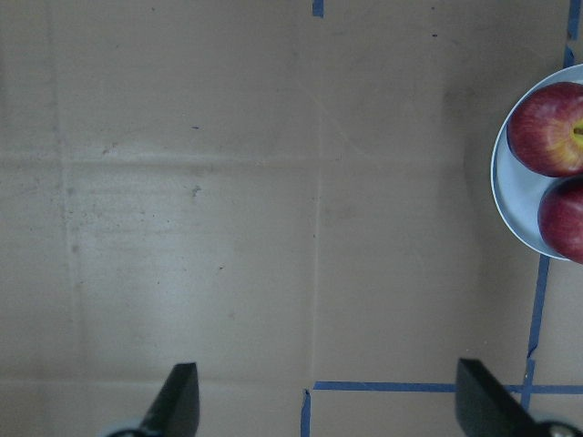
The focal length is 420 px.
Straight-line distance, gripper fingertips to the plate at 519,188 (millimeters)?
333 mm
How far apart sideways are the gripper tips and the apple at 545,125, and in what direction (millimeters)?
190 mm to the right
Along the gripper's axis, how far is the apple at 545,125 ahead of the jaws (millimeters)?
188 mm
wrist cam says up or down from the tool axis for the apple at 545,125?
up
